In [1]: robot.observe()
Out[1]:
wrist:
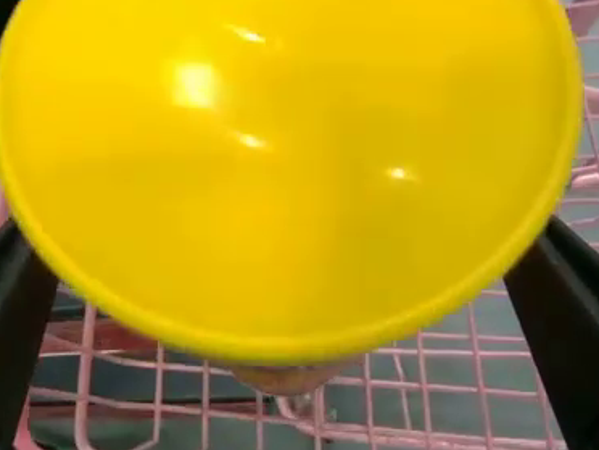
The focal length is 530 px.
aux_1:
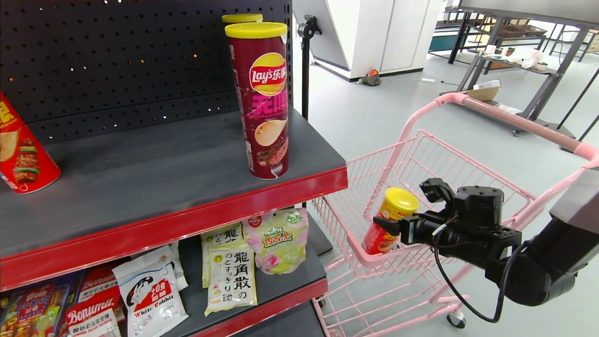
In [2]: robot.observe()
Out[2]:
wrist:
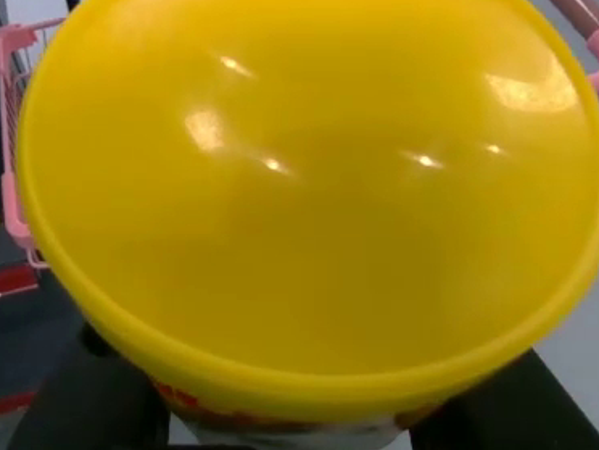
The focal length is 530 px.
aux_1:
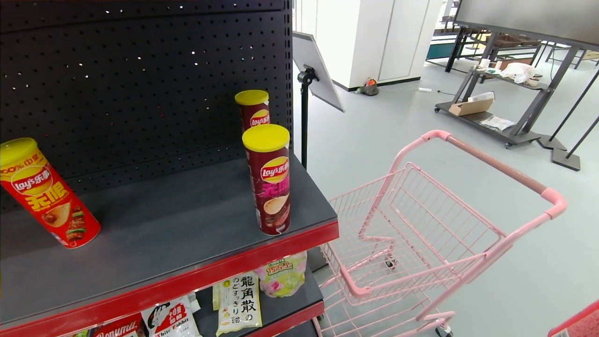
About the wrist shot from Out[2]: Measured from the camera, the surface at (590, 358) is 55.7 in away.
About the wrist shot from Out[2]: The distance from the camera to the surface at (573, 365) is 55.0 in.
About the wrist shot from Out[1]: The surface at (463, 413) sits 30.3 in from the camera.
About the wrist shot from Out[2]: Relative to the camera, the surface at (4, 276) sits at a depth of 26.8 in.
